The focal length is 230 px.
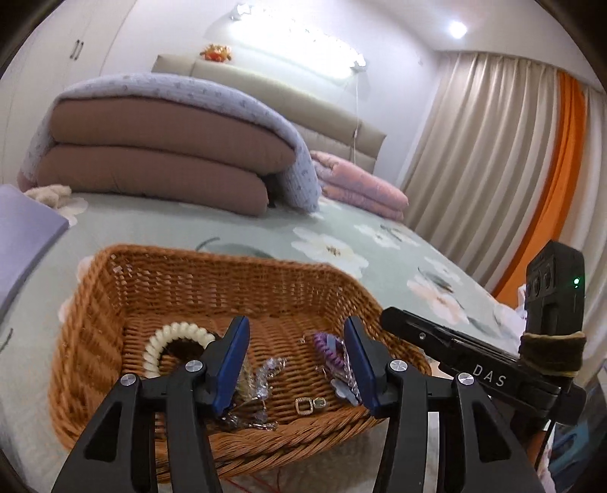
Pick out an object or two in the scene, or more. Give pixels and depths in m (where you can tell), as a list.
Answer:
- bed (379,235)
- wicker basket (213,280): 0.223 m
- small square ring (302,406)

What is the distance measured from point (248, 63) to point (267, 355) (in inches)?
73.47

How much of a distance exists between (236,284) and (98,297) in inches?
5.48

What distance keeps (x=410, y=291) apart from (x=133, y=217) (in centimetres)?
60.1

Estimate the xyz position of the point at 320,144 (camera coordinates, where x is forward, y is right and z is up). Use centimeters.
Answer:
(159.8, 15.7, 86.0)

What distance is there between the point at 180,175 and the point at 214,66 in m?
1.279

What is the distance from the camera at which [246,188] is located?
0.519 m

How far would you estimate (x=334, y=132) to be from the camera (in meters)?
1.593

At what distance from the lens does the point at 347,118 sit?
1569 millimetres

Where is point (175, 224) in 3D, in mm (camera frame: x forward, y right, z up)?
(382, -225, 63)

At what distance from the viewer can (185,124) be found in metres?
0.391

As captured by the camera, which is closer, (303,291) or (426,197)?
(303,291)

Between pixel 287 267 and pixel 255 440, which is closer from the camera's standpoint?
pixel 255 440

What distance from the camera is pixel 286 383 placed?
0.181 meters

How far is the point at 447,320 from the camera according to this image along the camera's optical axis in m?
0.438

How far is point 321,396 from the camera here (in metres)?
0.184

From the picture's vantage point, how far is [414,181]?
6.536ft

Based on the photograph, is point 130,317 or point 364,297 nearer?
point 130,317
